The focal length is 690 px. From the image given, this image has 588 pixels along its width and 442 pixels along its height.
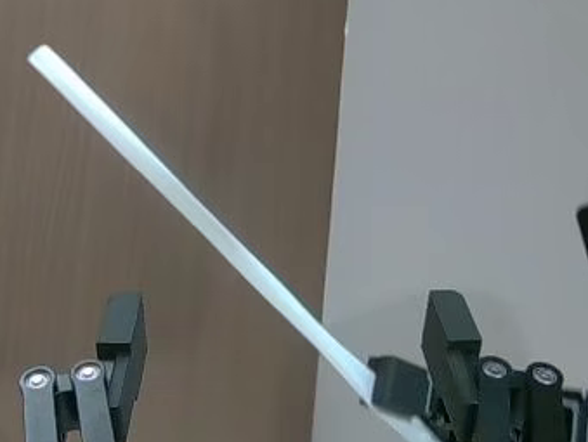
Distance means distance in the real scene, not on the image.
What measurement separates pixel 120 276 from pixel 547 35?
47.9 centimetres

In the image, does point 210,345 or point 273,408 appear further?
point 273,408

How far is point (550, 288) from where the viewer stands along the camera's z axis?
0.715m

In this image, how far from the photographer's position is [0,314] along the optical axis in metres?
0.458

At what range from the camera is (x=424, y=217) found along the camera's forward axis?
2.602ft

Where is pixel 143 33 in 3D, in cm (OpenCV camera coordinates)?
(-12.9, -16.0, 56.7)

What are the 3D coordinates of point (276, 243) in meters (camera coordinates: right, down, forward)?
(-0.020, 0.024, 0.778)

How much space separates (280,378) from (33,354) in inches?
14.70

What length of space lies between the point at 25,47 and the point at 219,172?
0.812ft

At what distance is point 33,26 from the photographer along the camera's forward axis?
1.541 feet

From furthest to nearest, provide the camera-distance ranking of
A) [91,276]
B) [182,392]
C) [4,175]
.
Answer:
[182,392]
[91,276]
[4,175]

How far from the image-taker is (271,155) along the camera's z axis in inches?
29.86

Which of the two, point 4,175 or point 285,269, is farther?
point 285,269

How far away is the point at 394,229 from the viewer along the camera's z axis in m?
0.818

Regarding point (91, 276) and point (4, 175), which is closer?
point (4, 175)

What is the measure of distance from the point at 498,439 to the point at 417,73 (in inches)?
27.00

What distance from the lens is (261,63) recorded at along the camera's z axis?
28.74 inches

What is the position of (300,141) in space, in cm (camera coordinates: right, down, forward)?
(0.8, -9.6, 81.8)

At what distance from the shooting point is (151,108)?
579 millimetres

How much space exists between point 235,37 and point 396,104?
0.747 ft

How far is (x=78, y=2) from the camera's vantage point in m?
0.506

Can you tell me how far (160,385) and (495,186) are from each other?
399 mm

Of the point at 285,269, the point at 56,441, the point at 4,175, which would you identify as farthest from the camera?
the point at 285,269
